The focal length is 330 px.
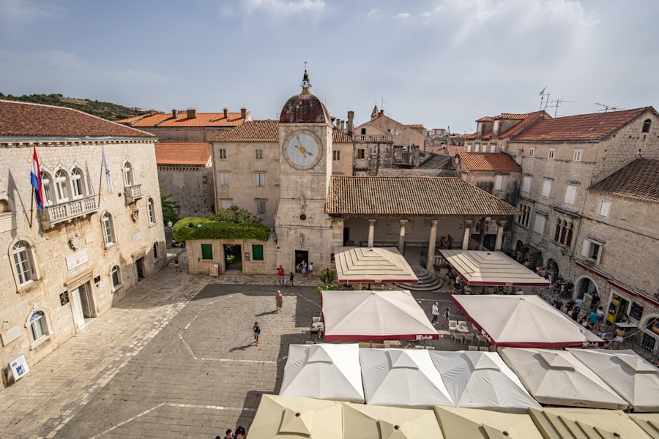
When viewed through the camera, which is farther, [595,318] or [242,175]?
[242,175]

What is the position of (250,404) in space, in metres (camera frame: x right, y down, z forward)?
(-3.17, 7.31, 13.31)

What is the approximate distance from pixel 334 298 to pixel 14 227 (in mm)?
14400

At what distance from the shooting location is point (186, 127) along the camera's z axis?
149 ft

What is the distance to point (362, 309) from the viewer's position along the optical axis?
1532 cm

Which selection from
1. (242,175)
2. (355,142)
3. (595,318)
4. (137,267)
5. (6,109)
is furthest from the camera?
(355,142)

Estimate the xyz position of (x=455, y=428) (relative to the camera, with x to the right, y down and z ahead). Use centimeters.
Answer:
(355, 592, 967)

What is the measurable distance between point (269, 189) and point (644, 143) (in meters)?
27.5

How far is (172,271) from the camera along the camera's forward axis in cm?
2589

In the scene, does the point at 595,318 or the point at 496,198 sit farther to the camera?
the point at 496,198

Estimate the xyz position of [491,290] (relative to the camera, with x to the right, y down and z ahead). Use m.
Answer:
(10.74, 4.73, 22.49)

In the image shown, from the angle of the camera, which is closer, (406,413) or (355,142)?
(406,413)

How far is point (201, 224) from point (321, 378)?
54.2ft

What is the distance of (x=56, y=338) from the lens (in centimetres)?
1637

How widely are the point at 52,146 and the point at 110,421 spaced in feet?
42.0

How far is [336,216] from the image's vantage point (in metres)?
24.0

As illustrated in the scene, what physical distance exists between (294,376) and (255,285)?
41.0 ft

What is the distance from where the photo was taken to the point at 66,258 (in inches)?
664

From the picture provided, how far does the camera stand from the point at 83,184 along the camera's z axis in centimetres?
1811

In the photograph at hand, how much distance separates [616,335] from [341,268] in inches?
582

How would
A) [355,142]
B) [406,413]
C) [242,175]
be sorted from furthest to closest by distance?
[355,142] > [242,175] > [406,413]

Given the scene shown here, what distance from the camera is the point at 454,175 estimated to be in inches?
1300

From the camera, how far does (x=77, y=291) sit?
58.1 feet
